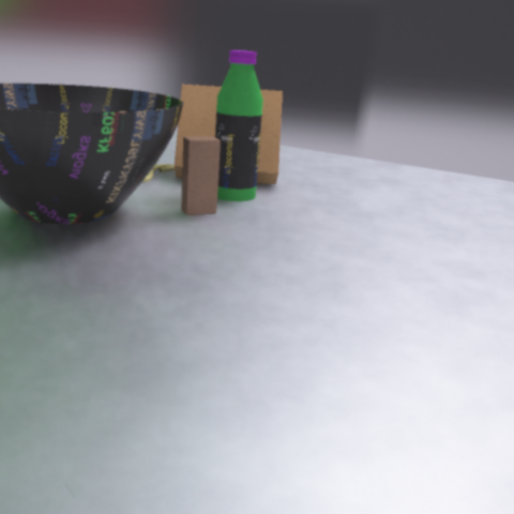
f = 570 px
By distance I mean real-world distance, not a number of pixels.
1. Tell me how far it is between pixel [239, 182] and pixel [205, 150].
~8.7cm.
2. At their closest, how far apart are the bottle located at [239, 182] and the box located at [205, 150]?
~4.2cm.
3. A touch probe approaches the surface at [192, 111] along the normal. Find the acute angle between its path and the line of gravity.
~53°.
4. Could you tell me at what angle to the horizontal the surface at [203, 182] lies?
~90°.
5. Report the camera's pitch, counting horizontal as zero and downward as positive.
~21°.
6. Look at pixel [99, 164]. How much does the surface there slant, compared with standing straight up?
~28°.
